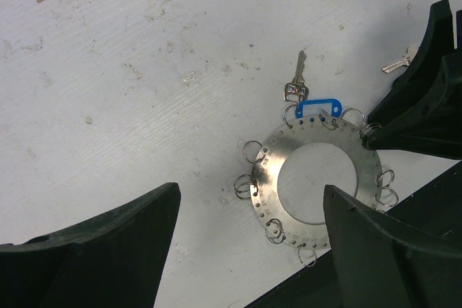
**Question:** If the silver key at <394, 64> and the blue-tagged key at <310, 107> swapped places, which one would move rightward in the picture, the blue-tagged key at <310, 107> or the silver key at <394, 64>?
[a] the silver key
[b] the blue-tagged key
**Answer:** b

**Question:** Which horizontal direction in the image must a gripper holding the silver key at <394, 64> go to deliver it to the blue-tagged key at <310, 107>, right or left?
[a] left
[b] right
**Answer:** a

